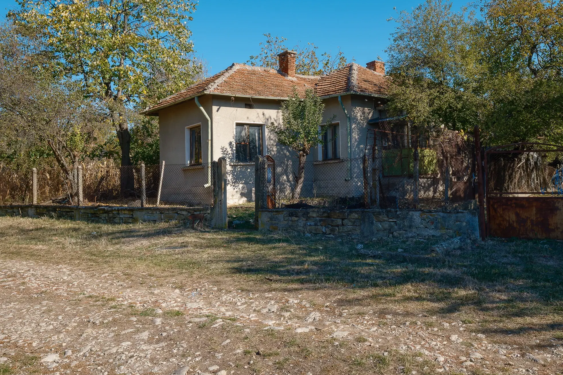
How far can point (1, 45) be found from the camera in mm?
16516

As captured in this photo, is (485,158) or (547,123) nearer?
(485,158)

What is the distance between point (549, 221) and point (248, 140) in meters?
10.1

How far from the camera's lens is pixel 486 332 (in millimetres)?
3815

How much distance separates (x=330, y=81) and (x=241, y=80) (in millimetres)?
3461

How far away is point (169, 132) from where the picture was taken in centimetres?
1756

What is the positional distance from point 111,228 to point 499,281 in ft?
29.3

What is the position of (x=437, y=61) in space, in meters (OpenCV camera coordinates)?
(5.03, -4.06, 14.74)

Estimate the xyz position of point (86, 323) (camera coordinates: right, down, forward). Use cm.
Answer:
(-182, 127, 428)

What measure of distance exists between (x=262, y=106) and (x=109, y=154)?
912cm

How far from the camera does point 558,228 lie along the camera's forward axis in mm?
7700

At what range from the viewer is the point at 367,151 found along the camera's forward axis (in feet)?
49.7

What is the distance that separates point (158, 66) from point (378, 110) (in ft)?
33.4

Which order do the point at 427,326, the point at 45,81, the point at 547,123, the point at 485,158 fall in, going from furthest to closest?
the point at 45,81 → the point at 547,123 → the point at 485,158 → the point at 427,326

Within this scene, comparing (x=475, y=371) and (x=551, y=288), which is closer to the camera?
(x=475, y=371)

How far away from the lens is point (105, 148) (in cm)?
2208

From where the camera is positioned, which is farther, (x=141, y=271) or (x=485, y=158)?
(x=485, y=158)

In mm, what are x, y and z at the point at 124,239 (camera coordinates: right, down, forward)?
(-3253, 1077, 9482)

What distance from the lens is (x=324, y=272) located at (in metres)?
6.02

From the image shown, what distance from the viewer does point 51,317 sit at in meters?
4.47

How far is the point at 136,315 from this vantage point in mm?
4480

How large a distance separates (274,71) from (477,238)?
475 inches

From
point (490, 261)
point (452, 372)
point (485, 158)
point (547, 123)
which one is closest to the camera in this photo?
point (452, 372)
